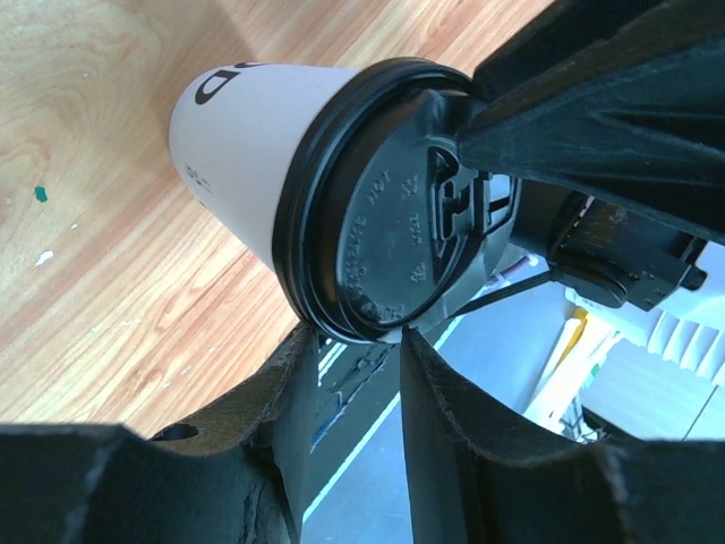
**Where does the cup at x=242, y=142 sit, left or right, with respect to the gripper?**
left

**How far is the lid at x=384, y=227 in front of your fingers, counting only the direction they point in millimeters?**
about 13 millimeters

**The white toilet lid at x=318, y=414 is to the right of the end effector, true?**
I don't see the white toilet lid anywhere in the frame.

